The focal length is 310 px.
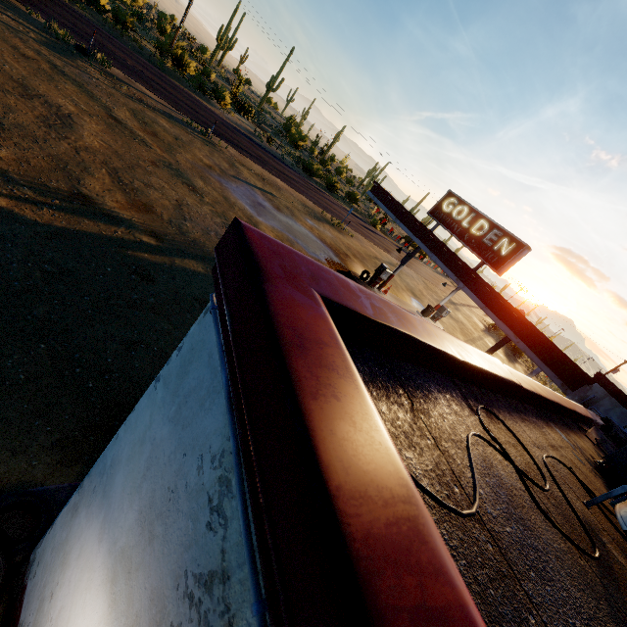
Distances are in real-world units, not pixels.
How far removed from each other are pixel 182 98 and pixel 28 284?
22974 millimetres

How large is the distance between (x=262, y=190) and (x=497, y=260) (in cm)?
1351

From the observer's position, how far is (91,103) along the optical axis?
12.4 meters

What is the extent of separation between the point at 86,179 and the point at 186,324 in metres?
5.40

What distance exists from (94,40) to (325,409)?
2706cm

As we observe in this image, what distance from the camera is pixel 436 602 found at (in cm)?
59

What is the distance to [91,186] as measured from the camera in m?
8.60

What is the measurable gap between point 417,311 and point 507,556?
2332 cm

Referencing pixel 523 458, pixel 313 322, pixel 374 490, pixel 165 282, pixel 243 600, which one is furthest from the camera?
pixel 165 282

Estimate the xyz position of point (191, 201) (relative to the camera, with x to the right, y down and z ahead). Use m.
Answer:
(-4.64, -4.27, 11.93)

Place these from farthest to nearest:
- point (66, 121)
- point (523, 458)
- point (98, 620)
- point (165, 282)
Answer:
1. point (66, 121)
2. point (165, 282)
3. point (523, 458)
4. point (98, 620)

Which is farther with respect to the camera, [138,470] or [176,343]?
[176,343]

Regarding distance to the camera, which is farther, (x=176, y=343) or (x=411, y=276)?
(x=411, y=276)

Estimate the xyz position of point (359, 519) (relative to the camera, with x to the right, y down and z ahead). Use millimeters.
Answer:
(88, 397, 604)

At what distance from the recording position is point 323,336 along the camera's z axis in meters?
1.06

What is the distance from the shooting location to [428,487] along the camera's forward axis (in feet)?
3.66

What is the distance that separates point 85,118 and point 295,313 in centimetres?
1470

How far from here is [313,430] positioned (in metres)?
0.70

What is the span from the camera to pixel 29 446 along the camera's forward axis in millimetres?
3887

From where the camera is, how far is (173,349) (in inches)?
254

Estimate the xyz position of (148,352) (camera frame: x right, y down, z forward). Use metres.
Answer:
(-3.17, 0.74, 6.01)

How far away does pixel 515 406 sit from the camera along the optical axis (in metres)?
3.04

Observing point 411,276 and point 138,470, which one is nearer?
point 138,470
